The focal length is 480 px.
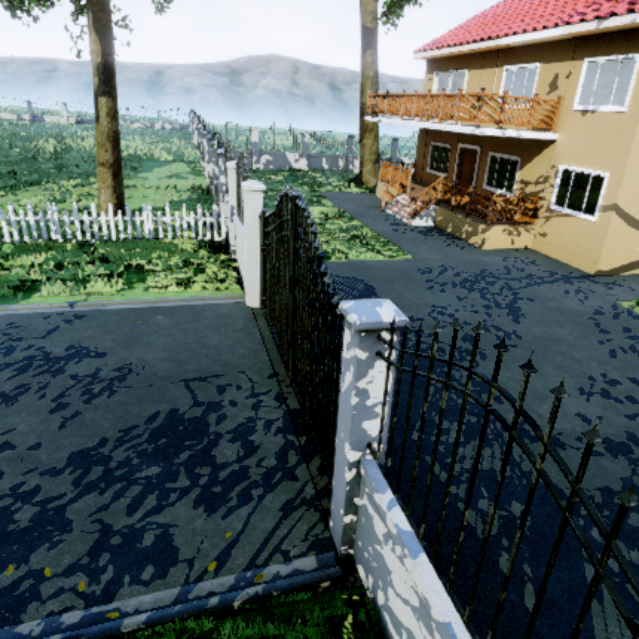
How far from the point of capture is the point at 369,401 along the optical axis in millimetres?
3939

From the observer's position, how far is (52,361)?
774 centimetres

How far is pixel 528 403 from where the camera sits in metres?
7.17

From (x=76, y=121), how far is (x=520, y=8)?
4820 cm

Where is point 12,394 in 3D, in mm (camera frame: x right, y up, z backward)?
(-4175, -1026, -6884)

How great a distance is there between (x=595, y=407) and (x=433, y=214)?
41.8 feet

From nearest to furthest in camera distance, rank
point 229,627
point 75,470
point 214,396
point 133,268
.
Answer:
1. point 229,627
2. point 75,470
3. point 214,396
4. point 133,268

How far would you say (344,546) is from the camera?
4.56m

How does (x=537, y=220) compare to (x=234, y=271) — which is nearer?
(x=234, y=271)

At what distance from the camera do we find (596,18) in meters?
12.7

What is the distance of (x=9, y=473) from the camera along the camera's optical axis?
551cm

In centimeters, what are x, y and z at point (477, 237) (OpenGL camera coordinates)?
(547, 283, -1591)

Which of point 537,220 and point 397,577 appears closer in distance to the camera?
point 397,577

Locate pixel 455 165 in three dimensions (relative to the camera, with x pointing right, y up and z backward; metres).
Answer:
(6.05, 6.79, -20.51)

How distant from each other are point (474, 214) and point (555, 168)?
2.87m

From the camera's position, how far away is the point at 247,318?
9.55 meters

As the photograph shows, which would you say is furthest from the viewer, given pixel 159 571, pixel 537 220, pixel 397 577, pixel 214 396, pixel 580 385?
pixel 537 220

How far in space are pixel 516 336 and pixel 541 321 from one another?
123cm

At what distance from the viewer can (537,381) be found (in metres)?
7.80

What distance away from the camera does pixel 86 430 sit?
6.22 metres

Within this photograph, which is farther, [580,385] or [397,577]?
[580,385]

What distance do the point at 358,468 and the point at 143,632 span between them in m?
2.07

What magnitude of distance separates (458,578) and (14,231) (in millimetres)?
13022
